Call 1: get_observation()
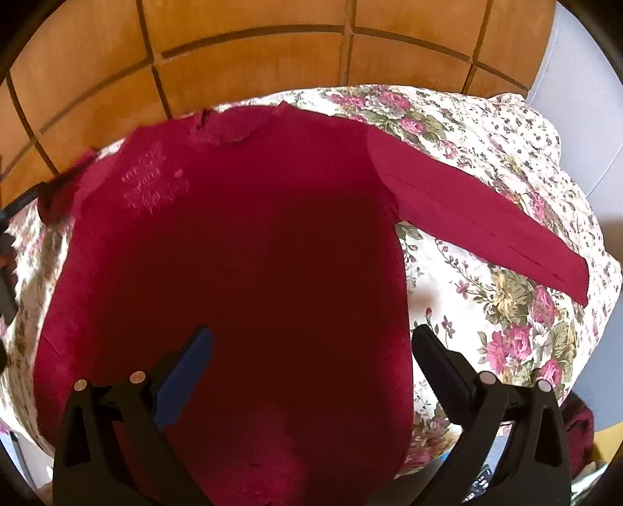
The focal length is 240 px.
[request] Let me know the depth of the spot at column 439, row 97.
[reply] Approximately 42.3 centimetres.
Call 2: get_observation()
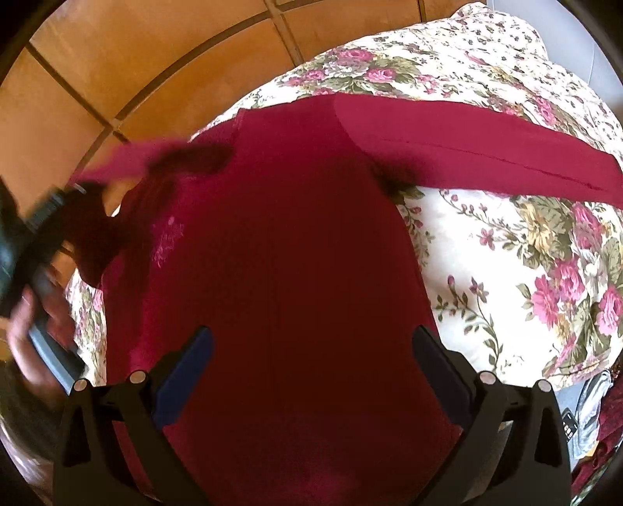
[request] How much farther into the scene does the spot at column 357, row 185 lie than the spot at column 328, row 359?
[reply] Something like 3.8 centimetres.
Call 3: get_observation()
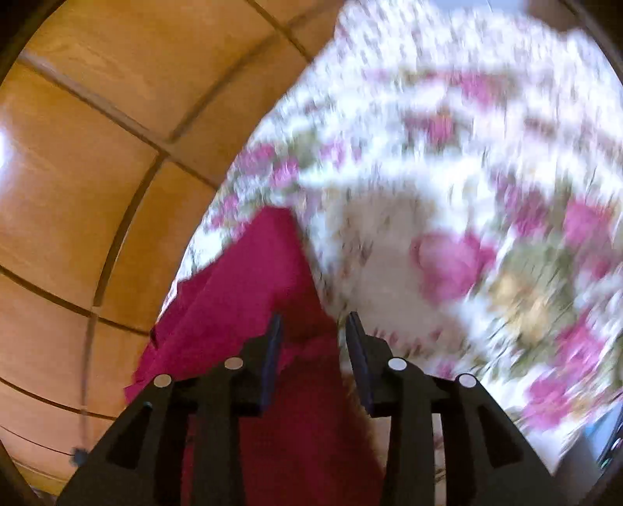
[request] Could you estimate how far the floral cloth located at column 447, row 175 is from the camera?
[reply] Maybe 17.9 centimetres.
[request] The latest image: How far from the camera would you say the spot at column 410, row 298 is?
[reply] The spot at column 410, row 298 sits about 16.2 centimetres away.
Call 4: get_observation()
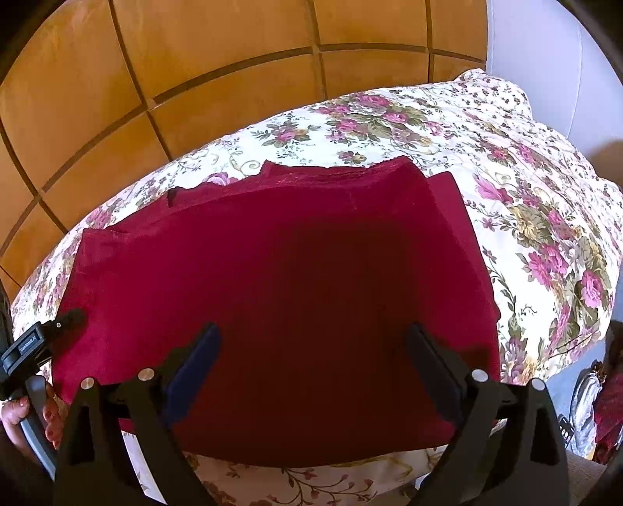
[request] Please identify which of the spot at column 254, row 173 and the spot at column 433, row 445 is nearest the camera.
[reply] the spot at column 433, row 445
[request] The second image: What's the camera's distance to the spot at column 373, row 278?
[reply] Roughly 16.6 centimetres.
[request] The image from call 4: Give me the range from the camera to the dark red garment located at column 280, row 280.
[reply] Looks like 16.3 centimetres.
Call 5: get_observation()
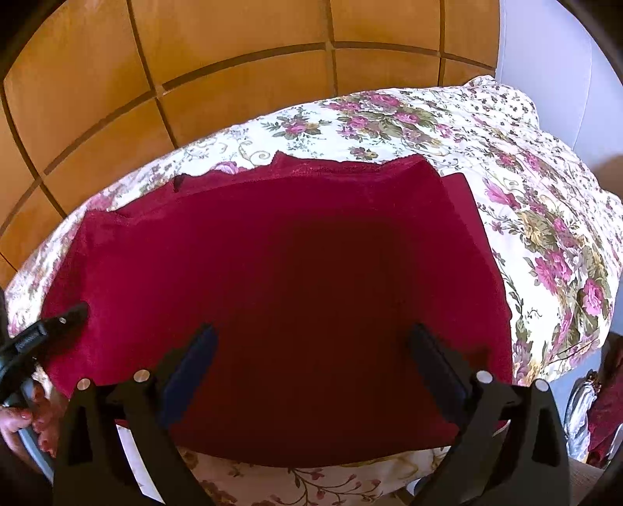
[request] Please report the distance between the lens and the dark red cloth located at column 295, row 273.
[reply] The camera is 15.5 centimetres from the dark red cloth located at column 295, row 273.
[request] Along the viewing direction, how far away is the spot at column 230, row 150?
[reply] The spot at column 230, row 150 sits about 32.6 centimetres away.
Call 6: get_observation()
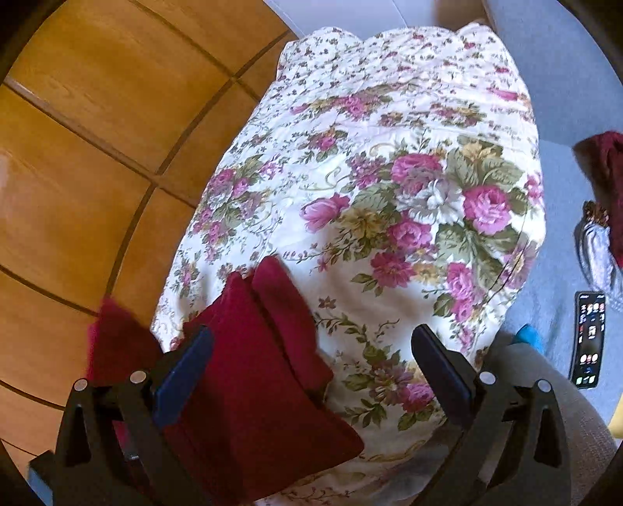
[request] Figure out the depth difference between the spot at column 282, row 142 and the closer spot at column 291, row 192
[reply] 9.6 centimetres behind.
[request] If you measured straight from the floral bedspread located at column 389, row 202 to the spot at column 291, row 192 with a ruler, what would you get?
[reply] Estimated: 16.7 centimetres.
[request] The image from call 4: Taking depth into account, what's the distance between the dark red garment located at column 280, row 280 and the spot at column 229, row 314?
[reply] 4.3 centimetres
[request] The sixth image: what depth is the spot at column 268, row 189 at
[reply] Looks like 41.1 centimetres.
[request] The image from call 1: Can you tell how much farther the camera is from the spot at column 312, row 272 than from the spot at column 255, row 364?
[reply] Estimated 3.4 centimetres.
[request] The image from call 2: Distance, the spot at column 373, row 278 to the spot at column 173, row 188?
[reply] Roughly 29.3 centimetres.
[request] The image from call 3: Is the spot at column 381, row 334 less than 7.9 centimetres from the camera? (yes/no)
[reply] No.
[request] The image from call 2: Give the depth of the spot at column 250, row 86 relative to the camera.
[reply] Its depth is about 39.9 centimetres.
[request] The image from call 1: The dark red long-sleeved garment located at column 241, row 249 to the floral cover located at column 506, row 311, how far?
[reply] Just about 28.1 centimetres.
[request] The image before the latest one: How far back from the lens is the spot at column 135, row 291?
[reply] Depth: 16.3 centimetres.
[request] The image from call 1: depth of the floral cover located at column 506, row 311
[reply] Estimated at 19.1 centimetres.
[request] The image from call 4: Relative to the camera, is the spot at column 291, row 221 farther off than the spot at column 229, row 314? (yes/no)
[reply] Yes.
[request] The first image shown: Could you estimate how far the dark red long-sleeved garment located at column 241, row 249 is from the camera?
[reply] Somewhere near 20.6 centimetres.
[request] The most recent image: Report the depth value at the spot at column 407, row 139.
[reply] About 26.8 centimetres.
